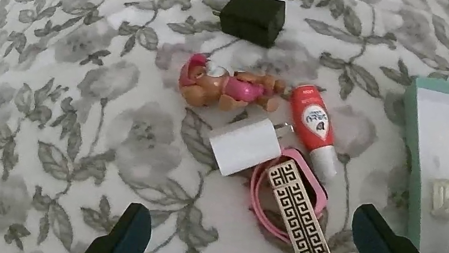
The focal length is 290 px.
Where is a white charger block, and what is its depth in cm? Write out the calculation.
Pixel: (241, 144)
Opposite edges: (214, 154), (276, 133)
Span in pixels = √((276 - 214)² + (154 - 133)²) = 65 px
Physical span ≈ 4.3 cm
Distance = focal length · physical span / span in pixels = 290 · 4.3 / 65 = 19.2 cm
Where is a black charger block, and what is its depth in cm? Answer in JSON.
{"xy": [252, 18], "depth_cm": 24.7}
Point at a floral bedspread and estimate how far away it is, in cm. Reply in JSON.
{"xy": [42, 114], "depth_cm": 24.4}
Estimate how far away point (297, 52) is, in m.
0.264
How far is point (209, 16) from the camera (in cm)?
28.4
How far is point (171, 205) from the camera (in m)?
0.209
